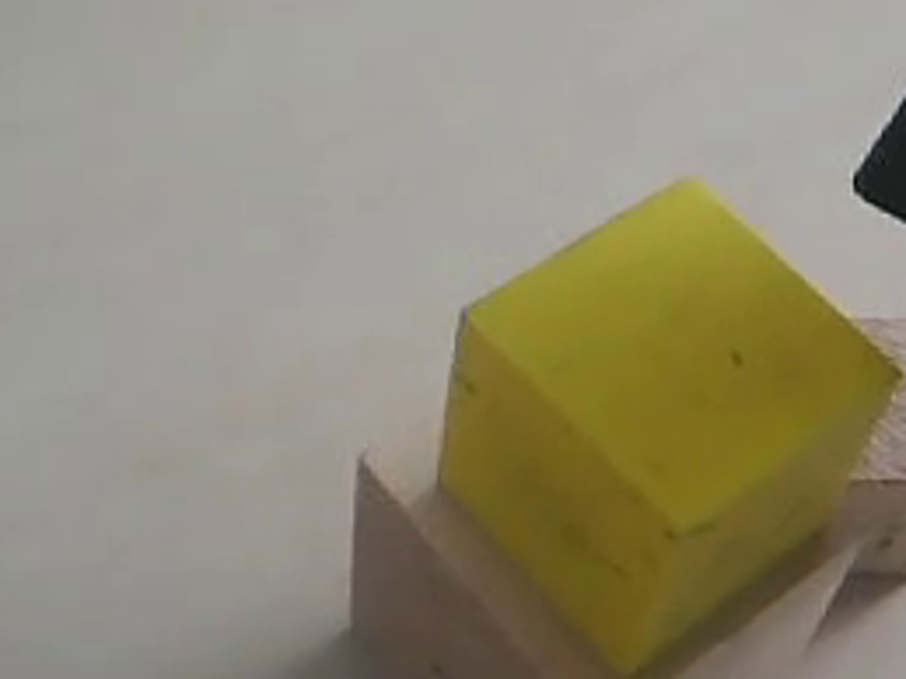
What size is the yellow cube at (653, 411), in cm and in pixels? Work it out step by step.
True size ≈ 8.1 cm
Endpoints: (503, 551), (798, 277)
Size in the image = √((798 - 503)² + (551 - 277)²) = 403 px
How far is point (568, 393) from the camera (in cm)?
30.7
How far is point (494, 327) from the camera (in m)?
0.313
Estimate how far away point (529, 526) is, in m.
0.339
